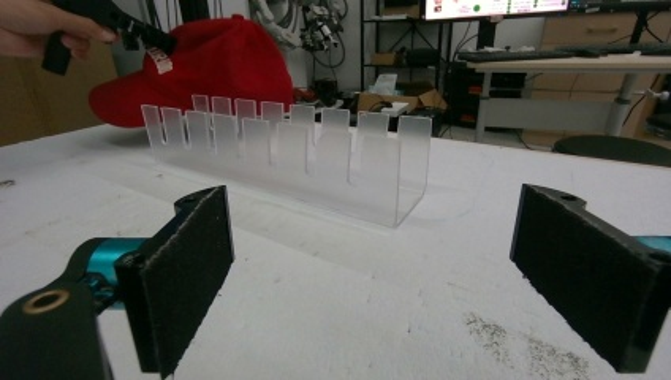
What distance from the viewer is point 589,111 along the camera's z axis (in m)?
1.564

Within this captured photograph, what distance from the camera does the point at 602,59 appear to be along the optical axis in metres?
1.236

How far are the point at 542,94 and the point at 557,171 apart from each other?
2242 millimetres

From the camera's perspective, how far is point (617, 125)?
59.97 inches

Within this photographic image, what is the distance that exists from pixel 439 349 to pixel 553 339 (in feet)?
0.176

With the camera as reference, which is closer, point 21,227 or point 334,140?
point 334,140

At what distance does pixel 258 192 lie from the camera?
0.313 metres

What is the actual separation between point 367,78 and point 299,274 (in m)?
3.162

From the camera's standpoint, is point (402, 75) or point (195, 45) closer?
point (195, 45)

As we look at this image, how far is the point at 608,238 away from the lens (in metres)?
0.068

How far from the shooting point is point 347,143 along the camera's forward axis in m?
0.241

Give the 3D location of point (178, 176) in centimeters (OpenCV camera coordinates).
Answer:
(-16.2, -1.3, 35.4)

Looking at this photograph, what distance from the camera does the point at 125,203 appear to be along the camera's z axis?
0.303 meters

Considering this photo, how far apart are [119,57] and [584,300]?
2.658 metres

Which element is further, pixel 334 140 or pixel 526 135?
pixel 526 135

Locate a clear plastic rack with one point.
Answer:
(301,155)

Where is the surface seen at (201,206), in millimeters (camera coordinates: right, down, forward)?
(-32, 4, 83)

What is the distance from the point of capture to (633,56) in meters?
1.279

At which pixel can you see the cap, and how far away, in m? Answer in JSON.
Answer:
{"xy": [214, 67], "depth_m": 0.443}
